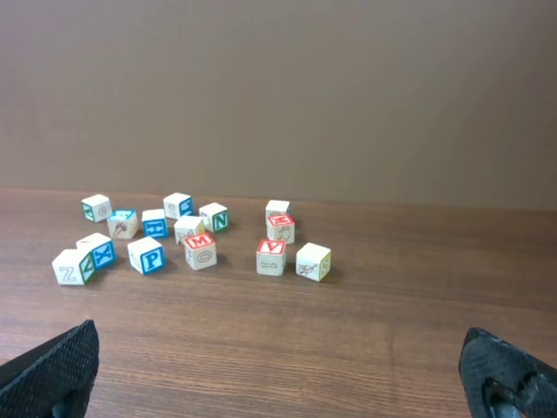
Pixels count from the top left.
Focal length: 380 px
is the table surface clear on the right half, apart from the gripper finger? Yes, mostly bare wood there.
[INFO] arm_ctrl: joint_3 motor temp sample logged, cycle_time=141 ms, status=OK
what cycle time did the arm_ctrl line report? It reported a cycle time of 141 ms.
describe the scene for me A bunch of white letter blocks with colored markings is spread over the left and middle of a brown wood-look table. Behind it is a plain grayish-brown wall. Two dark gripper fingers show at the lower left and right corners.
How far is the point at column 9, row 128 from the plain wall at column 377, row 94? 61.4 centimeters
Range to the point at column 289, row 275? 44.0 centimeters
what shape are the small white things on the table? They're cubes.
